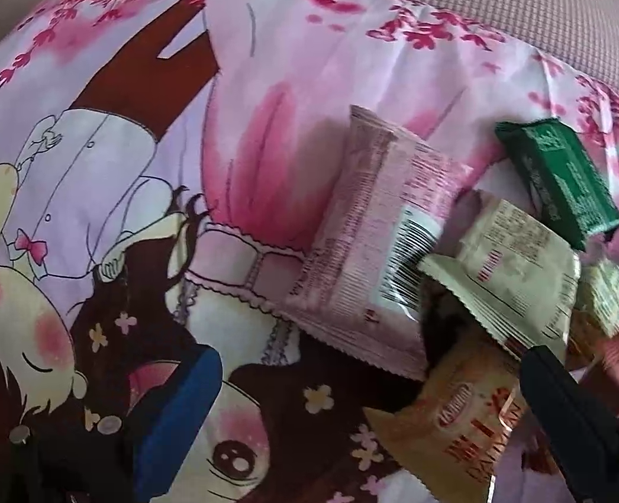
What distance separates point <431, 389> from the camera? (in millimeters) 122 mm
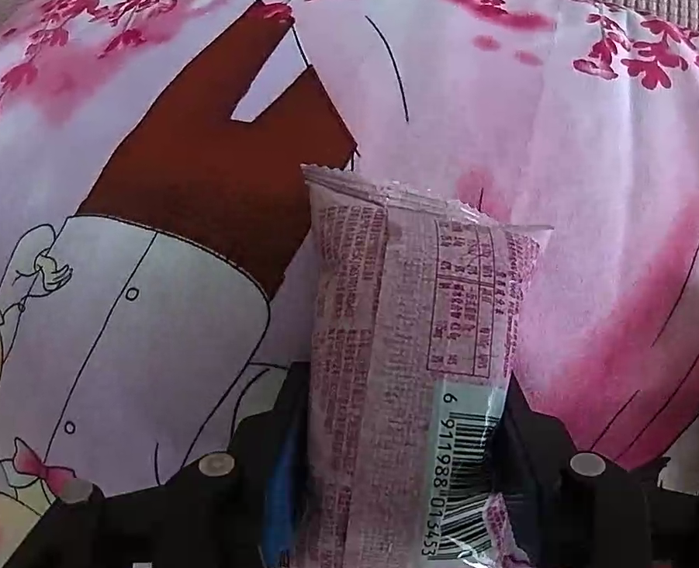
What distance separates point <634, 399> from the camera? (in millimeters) 115 mm
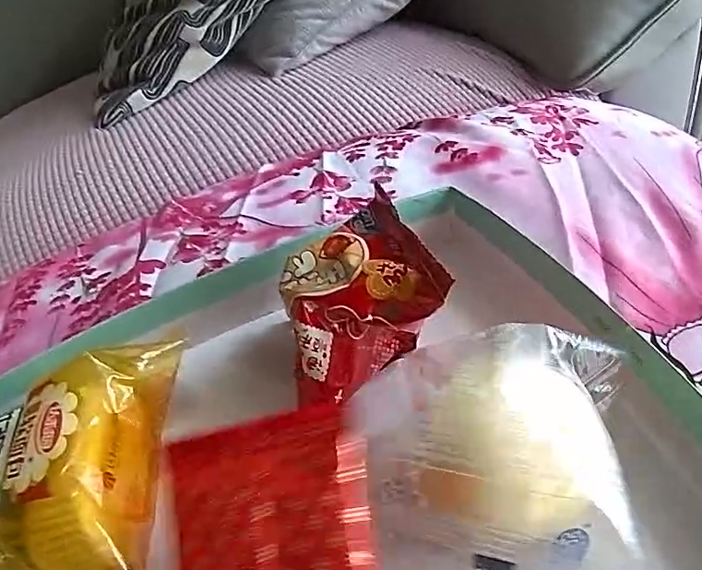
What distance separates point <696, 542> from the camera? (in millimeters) 142 mm
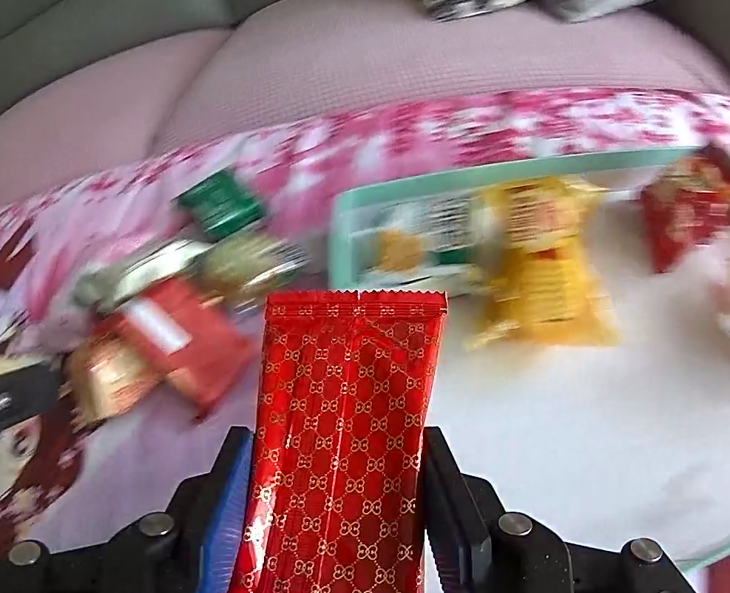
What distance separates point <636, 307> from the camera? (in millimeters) 213 mm
